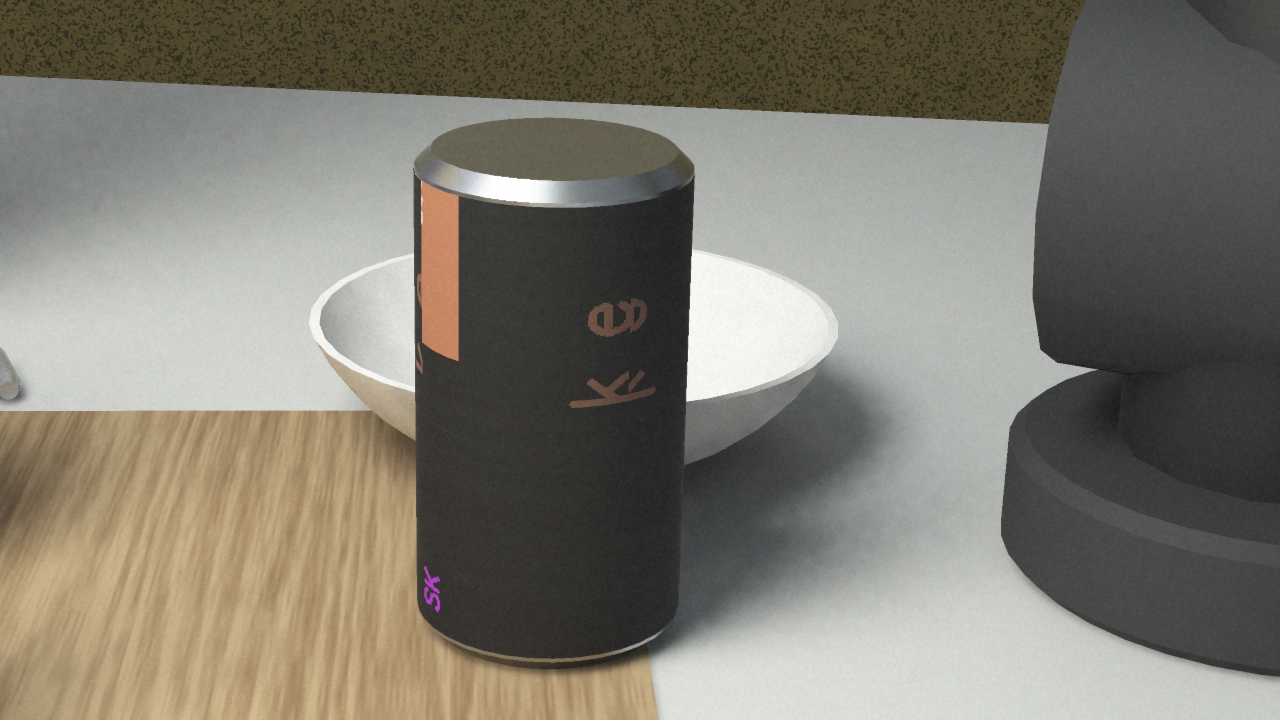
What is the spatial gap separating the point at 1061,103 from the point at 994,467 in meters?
0.15

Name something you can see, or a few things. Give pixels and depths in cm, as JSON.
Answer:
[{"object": "can", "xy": [550, 387], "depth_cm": 49.3}]

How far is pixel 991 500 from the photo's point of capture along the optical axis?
0.63 meters

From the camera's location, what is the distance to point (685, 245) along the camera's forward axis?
505 mm

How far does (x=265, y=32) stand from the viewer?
3186mm

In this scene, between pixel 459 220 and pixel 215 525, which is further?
pixel 215 525

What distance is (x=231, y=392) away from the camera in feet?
2.27

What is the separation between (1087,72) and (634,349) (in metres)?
0.13

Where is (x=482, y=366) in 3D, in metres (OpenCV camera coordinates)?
(-0.036, 0.001, 0.495)

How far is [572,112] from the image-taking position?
105.3 centimetres

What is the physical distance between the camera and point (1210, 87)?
518 mm

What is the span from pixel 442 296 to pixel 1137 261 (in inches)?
6.67

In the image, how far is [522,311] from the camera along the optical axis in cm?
48.8

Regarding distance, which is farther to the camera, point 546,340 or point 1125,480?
point 1125,480

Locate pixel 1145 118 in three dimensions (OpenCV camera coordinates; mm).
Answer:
(122, -58, 521)

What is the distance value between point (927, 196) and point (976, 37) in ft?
7.52

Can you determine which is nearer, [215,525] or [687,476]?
[215,525]

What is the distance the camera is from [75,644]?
20.79 inches
